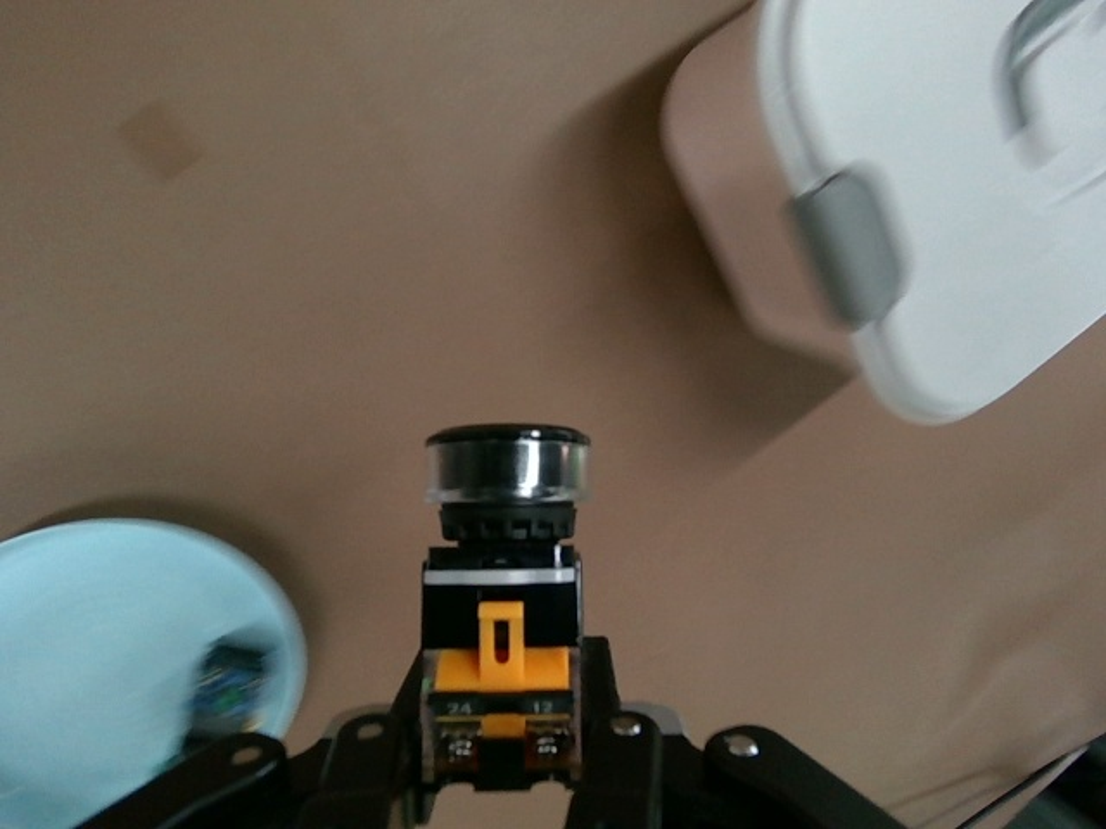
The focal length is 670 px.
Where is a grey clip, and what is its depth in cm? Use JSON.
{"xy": [844, 253], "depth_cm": 27.6}
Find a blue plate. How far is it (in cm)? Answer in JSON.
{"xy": [106, 638], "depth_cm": 35.6}
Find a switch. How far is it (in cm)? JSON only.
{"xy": [505, 499], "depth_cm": 12.1}
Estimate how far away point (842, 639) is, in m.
0.554
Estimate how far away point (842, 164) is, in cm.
26.7
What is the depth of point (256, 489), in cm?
36.9
